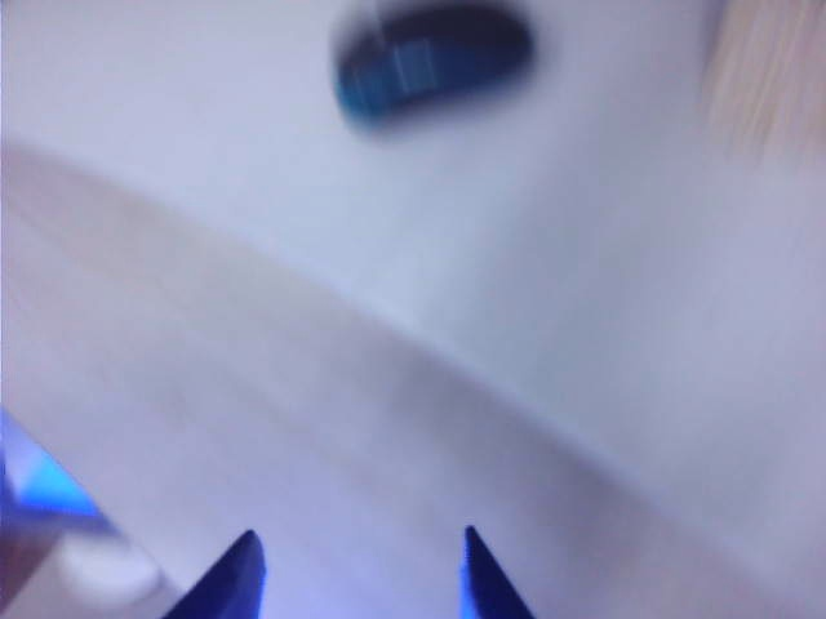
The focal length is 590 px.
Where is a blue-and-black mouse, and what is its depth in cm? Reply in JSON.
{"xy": [434, 58], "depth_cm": 25.3}
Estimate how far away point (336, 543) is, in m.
0.268
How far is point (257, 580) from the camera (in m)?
0.092
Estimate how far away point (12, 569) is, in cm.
119.1
